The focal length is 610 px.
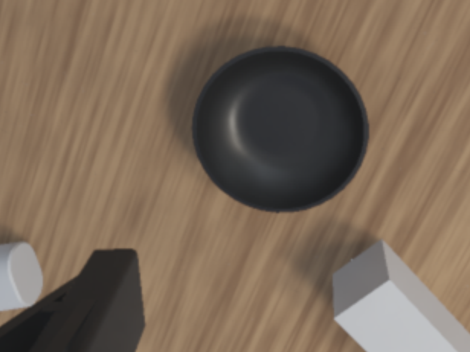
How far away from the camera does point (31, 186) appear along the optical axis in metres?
0.457

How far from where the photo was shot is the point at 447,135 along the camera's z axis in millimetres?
400

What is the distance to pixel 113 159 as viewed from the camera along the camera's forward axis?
44.0cm

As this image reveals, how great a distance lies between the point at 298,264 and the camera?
455mm

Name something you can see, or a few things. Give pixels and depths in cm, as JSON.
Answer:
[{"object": "block", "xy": [415, 339], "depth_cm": 40.6}, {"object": "charger", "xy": [1, 278], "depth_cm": 44.7}, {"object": "bowl", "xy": [279, 130], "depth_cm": 41.0}]

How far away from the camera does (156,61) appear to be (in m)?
0.407

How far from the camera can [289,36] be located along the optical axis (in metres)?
0.388

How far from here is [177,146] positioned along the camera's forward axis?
0.429 m
